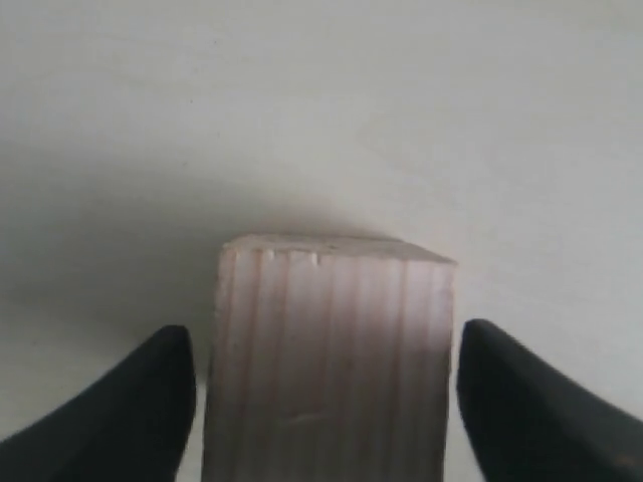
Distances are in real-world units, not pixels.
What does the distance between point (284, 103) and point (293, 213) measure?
0.109 ft

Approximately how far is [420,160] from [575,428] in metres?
0.092

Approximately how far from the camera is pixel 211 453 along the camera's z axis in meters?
0.100

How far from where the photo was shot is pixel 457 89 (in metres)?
0.150

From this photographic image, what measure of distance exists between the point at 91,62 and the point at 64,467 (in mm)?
122

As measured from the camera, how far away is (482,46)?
15.0cm

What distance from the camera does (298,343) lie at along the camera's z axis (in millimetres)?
100

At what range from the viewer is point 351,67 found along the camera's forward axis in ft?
0.492

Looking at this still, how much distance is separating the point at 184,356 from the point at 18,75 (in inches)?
4.07

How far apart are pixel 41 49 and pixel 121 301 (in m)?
0.079

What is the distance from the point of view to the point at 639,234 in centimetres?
15.2

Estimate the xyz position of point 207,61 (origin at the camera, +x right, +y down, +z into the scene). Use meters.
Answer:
(-0.034, -0.048, 0.150)

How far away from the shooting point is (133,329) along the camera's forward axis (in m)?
0.153

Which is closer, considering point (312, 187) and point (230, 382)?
point (230, 382)

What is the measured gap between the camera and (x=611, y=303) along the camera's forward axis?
152mm

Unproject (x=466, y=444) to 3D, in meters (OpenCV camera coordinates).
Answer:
(0.045, 0.068, 0.154)

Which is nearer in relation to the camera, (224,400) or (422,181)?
(224,400)

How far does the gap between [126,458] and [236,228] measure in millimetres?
79

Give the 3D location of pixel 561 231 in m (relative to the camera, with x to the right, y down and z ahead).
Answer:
(0.073, 0.003, 0.152)

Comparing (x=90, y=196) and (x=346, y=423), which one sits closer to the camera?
(x=346, y=423)

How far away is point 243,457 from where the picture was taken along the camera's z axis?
0.327ft
